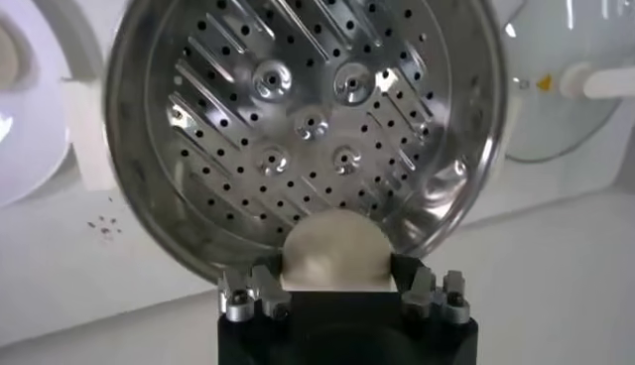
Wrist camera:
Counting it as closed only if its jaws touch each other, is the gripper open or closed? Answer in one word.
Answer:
Open
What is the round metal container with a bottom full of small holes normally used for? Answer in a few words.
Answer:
steaming food
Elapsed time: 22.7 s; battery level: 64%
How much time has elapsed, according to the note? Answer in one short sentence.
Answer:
The elapsed time is 22.7 s.
What's the range from the camera to the baozi at (334,250)? [centimeters] Just the number.
Answer:
23.0
need distance point (588,260) to point (394,96)
[centimeters] Just the number.
Answer:
43.3
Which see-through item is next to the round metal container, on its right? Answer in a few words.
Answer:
a glass lid
When you look at this picture and think about how far things are from the camera, which would you say is nearer, the empty perforated basket at (398,119) or point (568,26)?
Answer:
empty perforated basket at (398,119)
